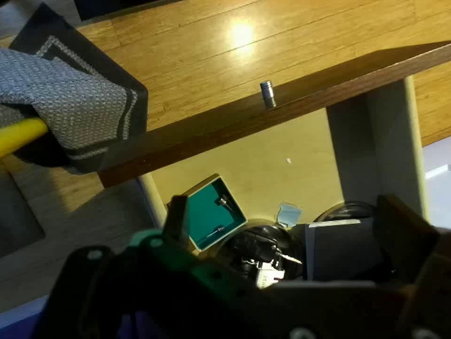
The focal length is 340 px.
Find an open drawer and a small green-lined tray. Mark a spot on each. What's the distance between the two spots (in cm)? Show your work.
Open drawer: at (252, 160), depth ≈ 42.3 cm
Small green-lined tray: at (205, 214), depth ≈ 41.3 cm
Difference in the image plane ≈ 8.7 cm
Depth difference = 42.3 - 41.3 = 1.0 cm
Distance = sqrt(difference in the image plane^2 + depth difference^2) = sqrt(8.7^2 + 1.0^2) = 8.8 cm
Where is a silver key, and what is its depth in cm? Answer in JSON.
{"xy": [289, 258], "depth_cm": 44.8}
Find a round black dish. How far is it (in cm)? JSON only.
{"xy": [284, 235], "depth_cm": 45.0}
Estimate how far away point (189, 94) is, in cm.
142.2
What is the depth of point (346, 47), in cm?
152.1
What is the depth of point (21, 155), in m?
1.295
